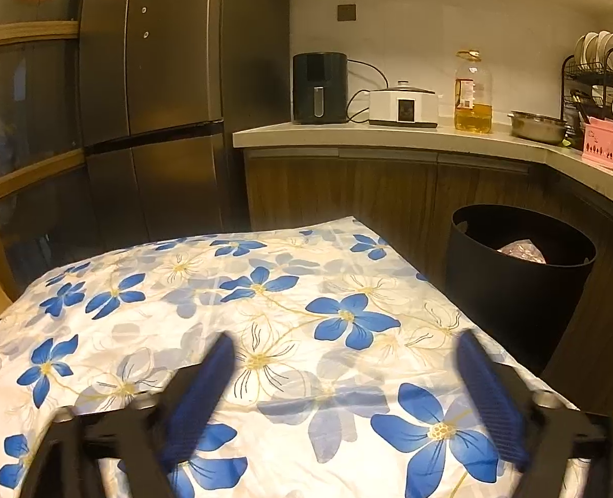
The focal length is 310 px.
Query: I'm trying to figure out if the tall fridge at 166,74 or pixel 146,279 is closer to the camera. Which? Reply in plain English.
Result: Closer: pixel 146,279
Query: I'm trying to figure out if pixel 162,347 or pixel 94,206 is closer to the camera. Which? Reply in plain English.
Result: Closer: pixel 162,347
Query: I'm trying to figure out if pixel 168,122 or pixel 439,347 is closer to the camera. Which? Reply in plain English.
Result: Closer: pixel 439,347
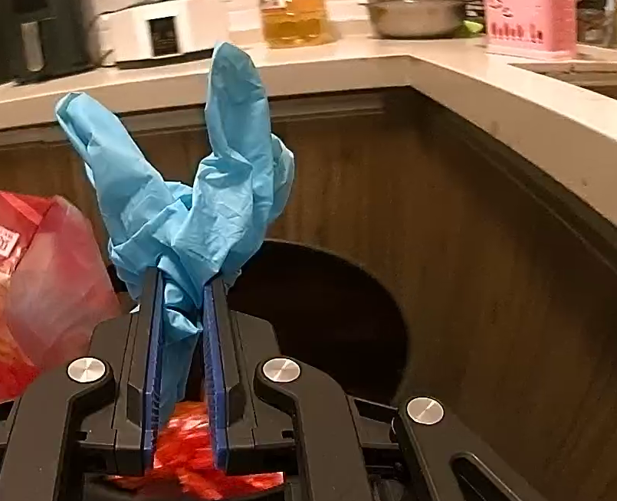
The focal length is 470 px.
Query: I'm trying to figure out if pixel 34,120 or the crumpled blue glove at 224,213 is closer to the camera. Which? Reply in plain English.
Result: Closer: the crumpled blue glove at 224,213
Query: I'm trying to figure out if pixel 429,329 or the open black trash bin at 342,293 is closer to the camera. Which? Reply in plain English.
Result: Closer: the open black trash bin at 342,293
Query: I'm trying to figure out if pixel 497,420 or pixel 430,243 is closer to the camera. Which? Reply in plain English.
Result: Closer: pixel 497,420
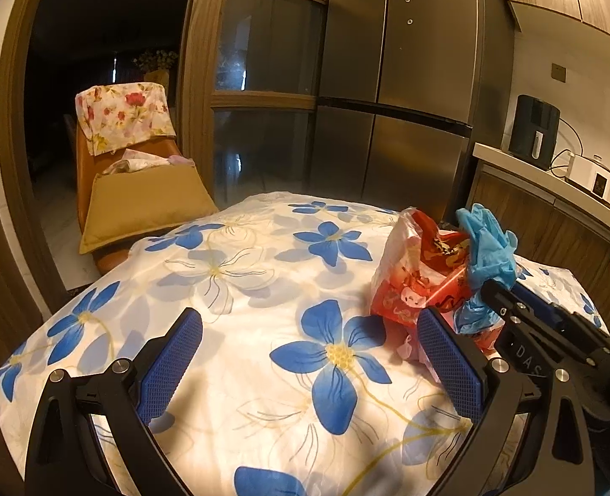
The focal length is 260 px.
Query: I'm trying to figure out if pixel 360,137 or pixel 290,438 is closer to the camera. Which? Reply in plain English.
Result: Closer: pixel 290,438
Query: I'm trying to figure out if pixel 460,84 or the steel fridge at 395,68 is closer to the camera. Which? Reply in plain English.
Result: Closer: pixel 460,84
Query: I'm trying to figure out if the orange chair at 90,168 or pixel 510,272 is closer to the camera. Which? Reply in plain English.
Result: Closer: pixel 510,272
